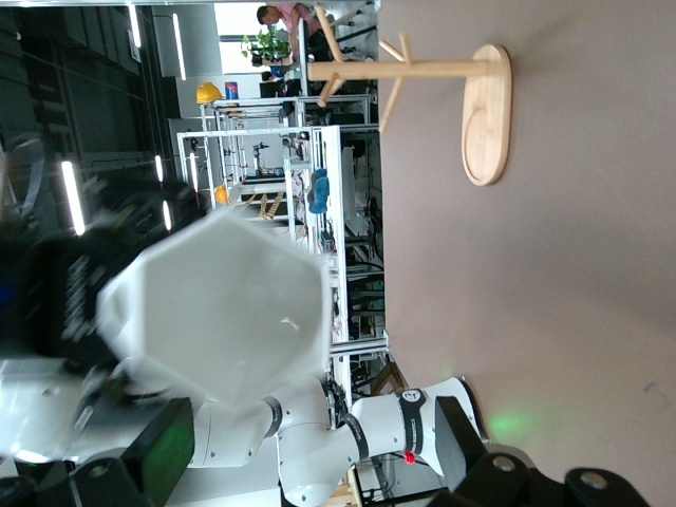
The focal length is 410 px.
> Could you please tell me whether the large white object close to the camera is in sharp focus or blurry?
Somewhat blurry
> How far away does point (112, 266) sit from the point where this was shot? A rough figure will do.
about 223 mm
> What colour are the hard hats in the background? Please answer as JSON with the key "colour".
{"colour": "yellow"}
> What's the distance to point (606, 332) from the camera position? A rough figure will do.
about 477 mm
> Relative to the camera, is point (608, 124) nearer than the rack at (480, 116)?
yes
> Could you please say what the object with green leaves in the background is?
A plant
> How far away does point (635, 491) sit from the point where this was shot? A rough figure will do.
about 92 mm
